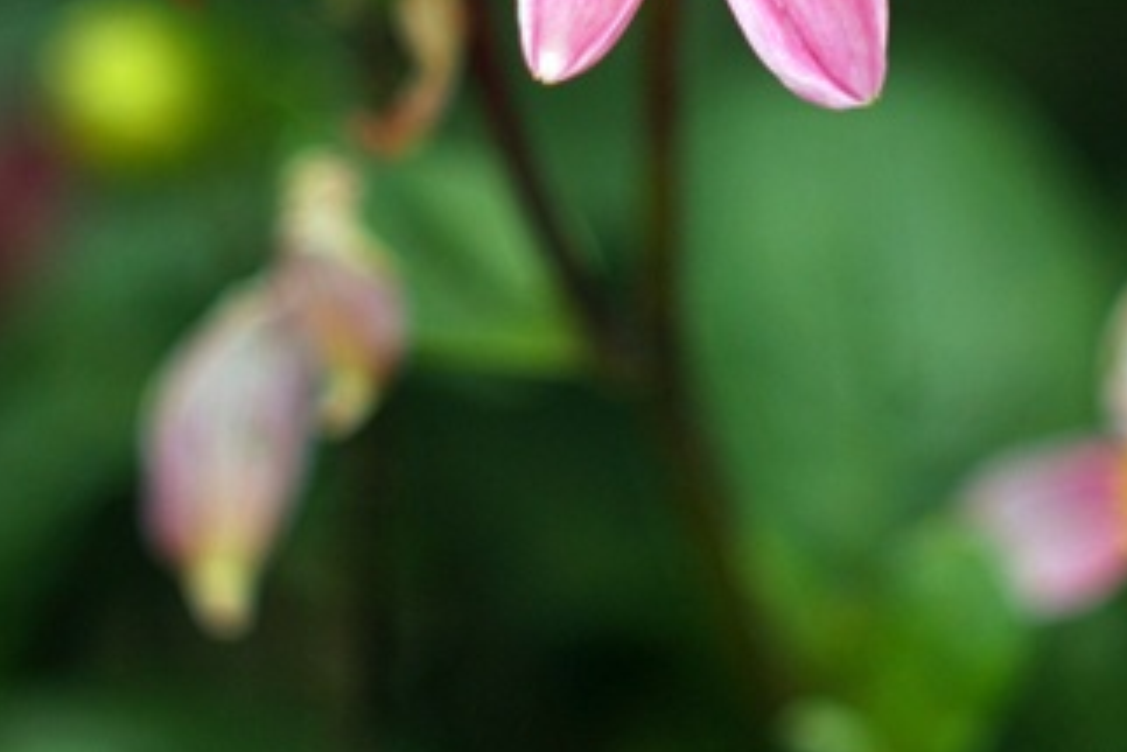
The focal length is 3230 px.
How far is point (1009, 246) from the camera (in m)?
0.403
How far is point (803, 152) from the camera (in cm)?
41.6
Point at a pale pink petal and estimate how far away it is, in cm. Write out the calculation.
Position in the image: (229, 452)
Opposite edges: (204, 624), (250, 285)
Size in the image = sqrt((250 - 204)^2 + (624 - 285)^2) = 342 px
True size ≈ 3.2 cm
Distance from the camera = focal length * true size / size in the image = 3230 * 3.2 / 342 = 30.2 cm
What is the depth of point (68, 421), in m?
0.405
